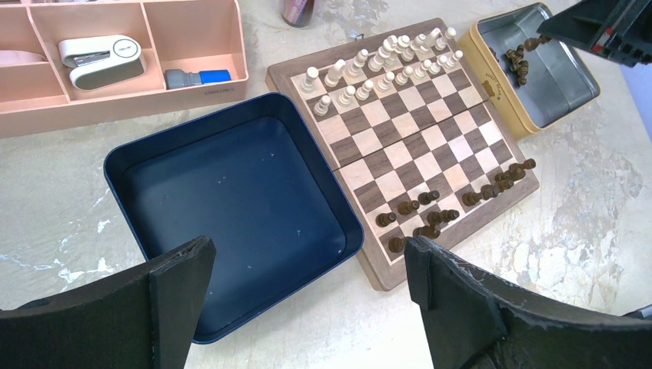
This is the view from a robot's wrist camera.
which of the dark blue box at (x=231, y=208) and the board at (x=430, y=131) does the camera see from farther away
The board.
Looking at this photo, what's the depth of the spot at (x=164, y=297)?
10.2cm.
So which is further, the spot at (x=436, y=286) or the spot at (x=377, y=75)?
The spot at (x=377, y=75).
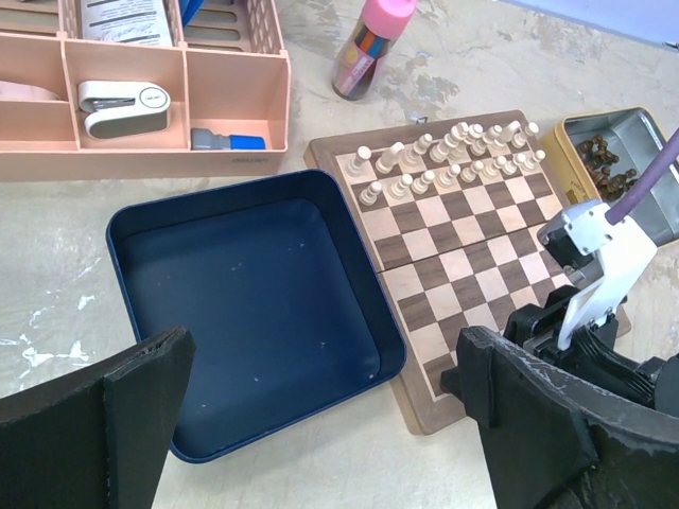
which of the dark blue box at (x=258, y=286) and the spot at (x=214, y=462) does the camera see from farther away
The dark blue box at (x=258, y=286).
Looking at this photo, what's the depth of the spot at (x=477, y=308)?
43.0cm.
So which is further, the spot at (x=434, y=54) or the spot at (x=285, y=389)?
The spot at (x=434, y=54).
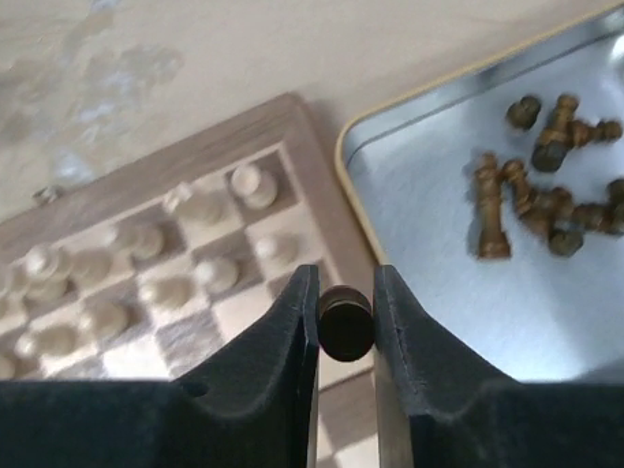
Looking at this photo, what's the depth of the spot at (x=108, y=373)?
30.3cm.
